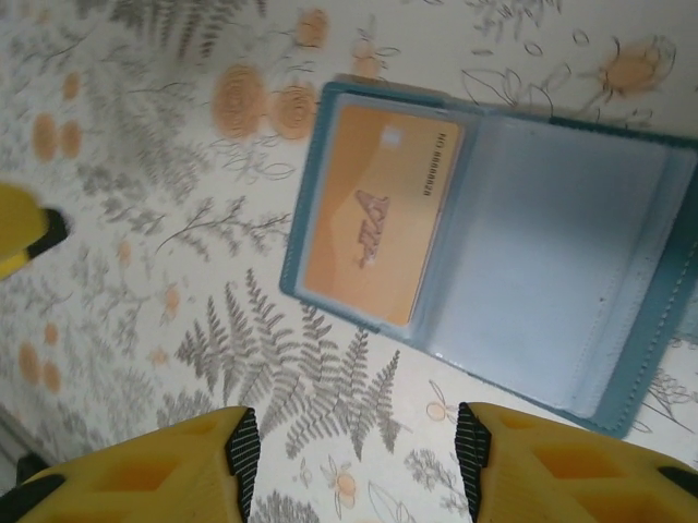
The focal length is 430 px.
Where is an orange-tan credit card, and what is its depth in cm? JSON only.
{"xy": [390, 158], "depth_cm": 17.7}
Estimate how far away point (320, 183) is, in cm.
19.6
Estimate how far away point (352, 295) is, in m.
0.190
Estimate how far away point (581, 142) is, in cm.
14.2
